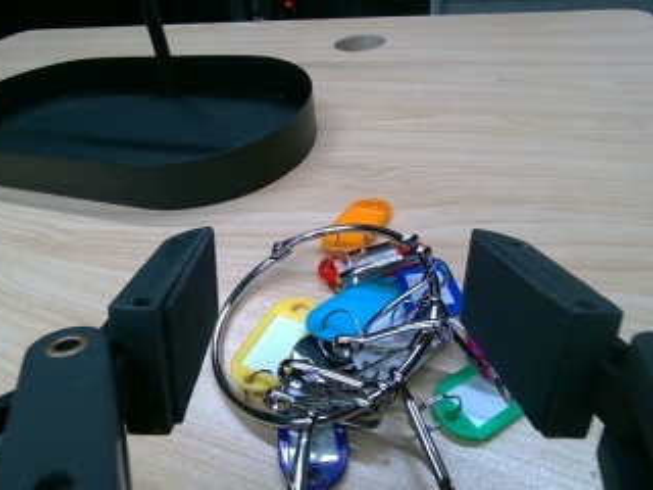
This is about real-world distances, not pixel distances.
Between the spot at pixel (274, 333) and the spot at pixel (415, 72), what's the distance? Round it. About 0.27 m
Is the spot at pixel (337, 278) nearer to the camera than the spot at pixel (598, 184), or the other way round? The spot at pixel (337, 278)
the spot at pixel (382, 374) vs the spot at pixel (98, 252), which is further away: The spot at pixel (98, 252)
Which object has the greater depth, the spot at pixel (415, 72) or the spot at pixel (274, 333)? The spot at pixel (415, 72)
